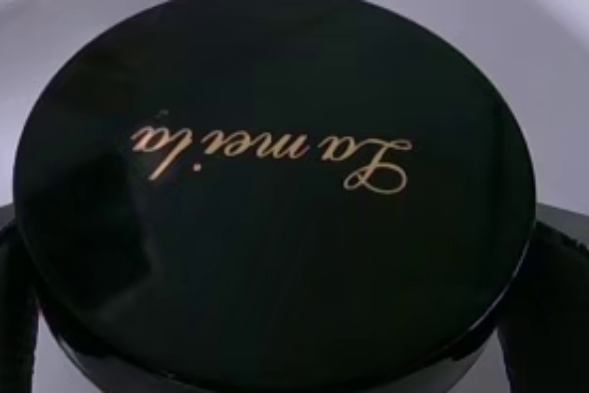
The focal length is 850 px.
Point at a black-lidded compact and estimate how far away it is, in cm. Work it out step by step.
Position in the image: (272, 210)
Opposite edges: (34, 108), (490, 317)
Size in the image = √((490 − 34)² + (317 − 108)²) = 502 px
Actual size ≈ 4.9 cm
Distance = focal length × actual size / size in the image = 850 × 4.9 / 502 = 8.3 cm
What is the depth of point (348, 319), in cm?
7.4
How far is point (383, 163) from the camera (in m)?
0.084
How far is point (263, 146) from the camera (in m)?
0.085
